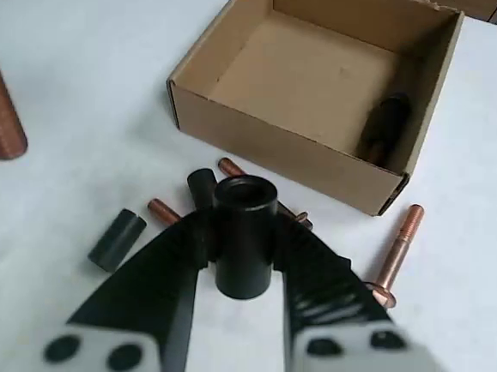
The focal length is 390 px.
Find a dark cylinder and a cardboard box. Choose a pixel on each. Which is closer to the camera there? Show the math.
Dark cylinder: pixel (251, 264), depth ~ 12.7 cm
Cardboard box: pixel (278, 85), depth ~ 30.2 cm
Compare the depths: 12.7 < 30.2
Answer: dark cylinder
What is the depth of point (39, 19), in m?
0.33
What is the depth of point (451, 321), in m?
0.22
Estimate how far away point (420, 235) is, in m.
0.24
